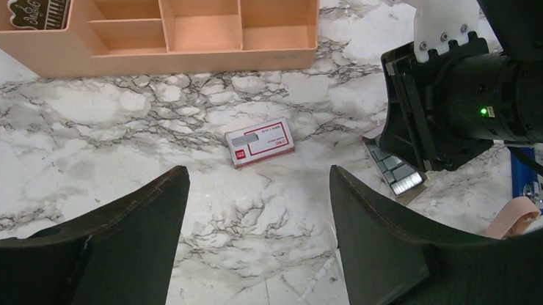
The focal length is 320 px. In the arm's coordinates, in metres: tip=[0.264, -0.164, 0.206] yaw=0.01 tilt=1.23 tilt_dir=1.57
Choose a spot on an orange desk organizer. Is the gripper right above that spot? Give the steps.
Orange desk organizer: at (159, 22)
Going straight down, the gripper lands at: (259, 215)
Error right in the image ≈ -0.108 m
Error up in the image ≈ 0.193 m
Image right, in the arm's axes = (cos(yaw), sin(yaw)) = (cos(0.01), sin(0.01)) = (1.000, 0.010)
Image up, in the arm's axes = (-sin(yaw), cos(yaw)) = (-0.010, 1.000)
Move = error right × image right + error up × image up = -0.108 × (1.000, 0.010) + 0.193 × (-0.010, 1.000) = (-0.110, 0.192) m
Goal = tip + move = (0.264, -0.164) + (-0.110, 0.192) = (0.154, 0.028) m
Distance to move = √((-0.110)² + 0.192²) = 0.221 m
Lined up (within 0.02 m)? 0.221 ≥ 0.02, so no
